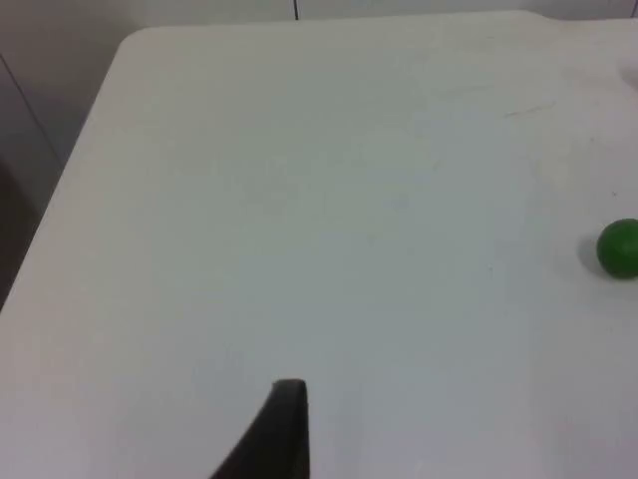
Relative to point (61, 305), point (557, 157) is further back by 83 mm.
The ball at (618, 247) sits 454 mm from the camera.
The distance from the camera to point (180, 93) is 665 mm.
